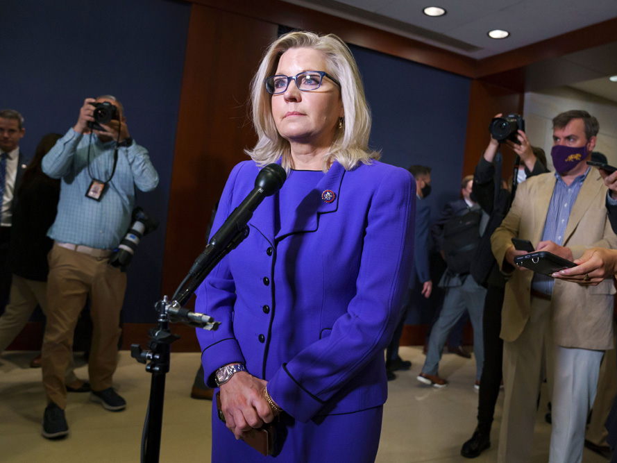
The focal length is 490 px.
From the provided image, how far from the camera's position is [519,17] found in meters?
4.76

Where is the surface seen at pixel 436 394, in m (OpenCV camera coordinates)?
(1.01, 1.28, 3.88)

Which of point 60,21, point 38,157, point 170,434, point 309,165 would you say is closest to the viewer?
point 309,165

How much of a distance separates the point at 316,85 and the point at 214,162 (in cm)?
352

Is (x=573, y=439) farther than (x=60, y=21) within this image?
No

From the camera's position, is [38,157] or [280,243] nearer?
[280,243]

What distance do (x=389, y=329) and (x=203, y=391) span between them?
2.57 m

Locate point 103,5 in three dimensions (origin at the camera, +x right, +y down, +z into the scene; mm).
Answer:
(-1737, -1914, 4210)

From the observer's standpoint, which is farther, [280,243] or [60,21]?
[60,21]

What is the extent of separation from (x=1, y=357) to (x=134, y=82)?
2.49 m

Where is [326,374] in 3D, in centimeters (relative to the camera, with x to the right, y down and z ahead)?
(4, 29, 101)

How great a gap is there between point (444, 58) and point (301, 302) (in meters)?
5.41

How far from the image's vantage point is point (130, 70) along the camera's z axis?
4.32m

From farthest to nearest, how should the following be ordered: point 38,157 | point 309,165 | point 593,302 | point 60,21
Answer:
point 60,21 → point 38,157 → point 593,302 → point 309,165

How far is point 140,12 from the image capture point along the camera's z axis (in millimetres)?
4324

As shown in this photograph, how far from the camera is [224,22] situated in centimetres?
453

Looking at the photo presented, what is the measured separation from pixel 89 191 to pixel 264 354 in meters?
2.21

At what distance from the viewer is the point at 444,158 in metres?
5.89

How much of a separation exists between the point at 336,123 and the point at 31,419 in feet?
8.62

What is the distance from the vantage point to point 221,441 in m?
1.17

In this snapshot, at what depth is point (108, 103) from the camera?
2.88 m

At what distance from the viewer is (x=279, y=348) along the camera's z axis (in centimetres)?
110

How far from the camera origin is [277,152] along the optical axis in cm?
131
